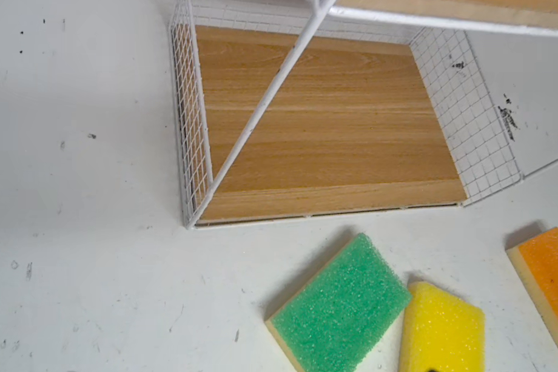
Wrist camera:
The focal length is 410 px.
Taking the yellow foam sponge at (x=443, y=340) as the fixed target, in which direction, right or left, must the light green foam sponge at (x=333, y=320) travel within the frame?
right

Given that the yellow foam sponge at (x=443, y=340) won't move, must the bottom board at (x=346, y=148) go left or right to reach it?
right

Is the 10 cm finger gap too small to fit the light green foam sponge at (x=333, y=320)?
no

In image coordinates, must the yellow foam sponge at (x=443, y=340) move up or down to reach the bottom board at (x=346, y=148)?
up

